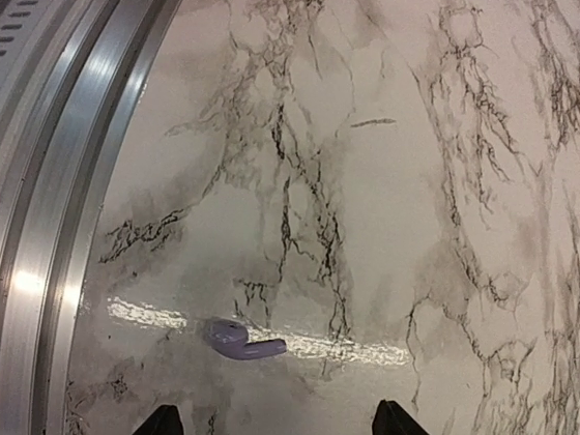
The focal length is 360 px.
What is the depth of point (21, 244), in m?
0.137
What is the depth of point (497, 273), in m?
0.179
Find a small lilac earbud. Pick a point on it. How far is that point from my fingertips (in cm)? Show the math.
Where the fingertips would meet: pixel (279, 424), depth ≈ 9.4 cm
Small lilac earbud: pixel (226, 334), depth ≈ 14.6 cm
Ahead = object depth - fingertip depth = 14.6 - 9.4 = 5.2 cm
Right of the fingertips ≈ -2.2 cm
Down from the fingertips ≈ -1.4 cm
Straight-line distance = √(ahead² + right² + down²) = √(5.2² + (-2.2)² + (-1.4)²) = 5.8 cm
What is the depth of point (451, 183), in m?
0.183
